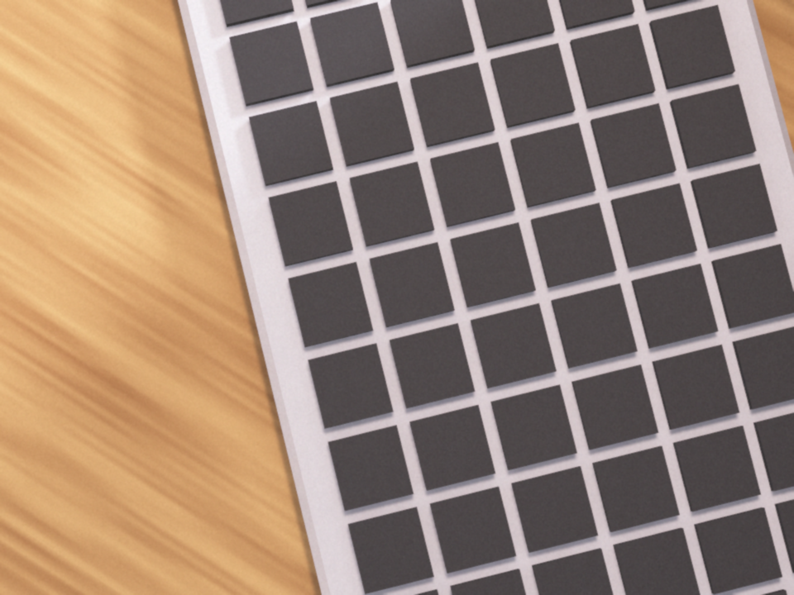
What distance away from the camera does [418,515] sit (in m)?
0.41

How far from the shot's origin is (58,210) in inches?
16.76

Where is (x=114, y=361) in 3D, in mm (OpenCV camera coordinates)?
(-66, 15, 423)

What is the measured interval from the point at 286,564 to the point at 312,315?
0.06m

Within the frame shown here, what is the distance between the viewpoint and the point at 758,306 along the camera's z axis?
41.1 centimetres

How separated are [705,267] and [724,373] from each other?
25 mm

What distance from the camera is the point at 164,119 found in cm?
42.8

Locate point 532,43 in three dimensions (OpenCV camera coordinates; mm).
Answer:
(31, -59, 418)

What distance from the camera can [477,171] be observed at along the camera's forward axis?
412 millimetres

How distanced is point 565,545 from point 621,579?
1.5cm

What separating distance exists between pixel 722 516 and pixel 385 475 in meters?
0.08

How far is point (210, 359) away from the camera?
424mm

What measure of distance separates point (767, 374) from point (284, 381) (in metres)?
0.11

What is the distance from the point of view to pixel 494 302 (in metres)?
0.41

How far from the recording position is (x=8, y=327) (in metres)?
0.42

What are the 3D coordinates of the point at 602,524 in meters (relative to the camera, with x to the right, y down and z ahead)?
(0.047, 0.051, 0.409)

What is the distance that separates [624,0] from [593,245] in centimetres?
5.7

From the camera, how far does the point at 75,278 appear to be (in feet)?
1.39
